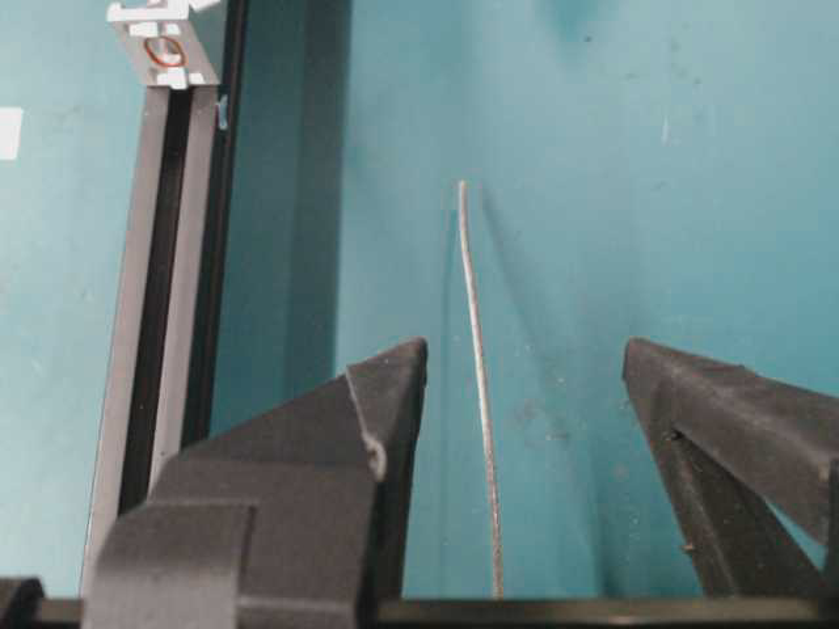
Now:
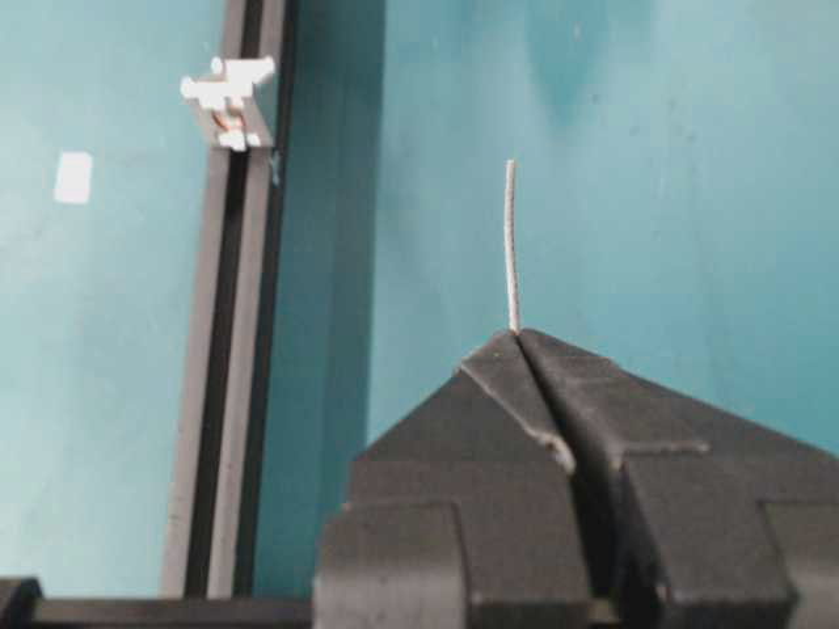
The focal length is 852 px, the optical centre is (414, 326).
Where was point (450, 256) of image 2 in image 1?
[425, 215]
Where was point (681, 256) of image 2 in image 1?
[685, 212]
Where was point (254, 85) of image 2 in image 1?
[192, 9]
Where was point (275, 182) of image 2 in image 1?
[223, 127]
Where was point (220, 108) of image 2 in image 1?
[153, 35]
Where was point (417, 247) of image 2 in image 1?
[388, 205]
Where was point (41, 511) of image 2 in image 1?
out of view
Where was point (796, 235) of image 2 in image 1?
[815, 187]
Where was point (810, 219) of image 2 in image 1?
[831, 169]
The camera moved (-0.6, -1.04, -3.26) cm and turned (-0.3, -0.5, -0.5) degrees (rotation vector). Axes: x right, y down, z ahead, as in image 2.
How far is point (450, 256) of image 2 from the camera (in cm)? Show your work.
Match in image 1: (425, 215)
Lens distortion: small
With the camera's turn undone = (425, 215) rotated by (0.3, 0.5, 0.5) degrees = (433, 211)
Parallax in y = 211 − 256 = -45 px
Pixels from centre = 211 − 326 = -115 px
Depth = (focal length × move down − pixels from centre × move ahead) ÷ parallax = (852 × (-1.04) − (-115) × (-3.26)) ÷ (-45) = (-886.08 − 374.9) ÷ (-45) = -1260.98 ÷ (-45) = 28.0 cm
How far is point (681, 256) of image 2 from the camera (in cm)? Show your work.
Match in image 1: (685, 212)
Lens distortion: small
With the camera's turn undone = (685, 212) rotated by (0.3, 0.5, 0.5) degrees = (694, 210)
Parallax in y = 210 − 256 = -46 px
Pixels from centre = 210 − 326 = -116 px
Depth = (focal length × move down − pixels from centre × move ahead) ÷ parallax = (852 × (-1.04) − (-116) × (-3.26)) ÷ (-46) = (-886.08 − 378.16) ÷ (-46) = -1264.24 ÷ (-46) = 27.5 cm
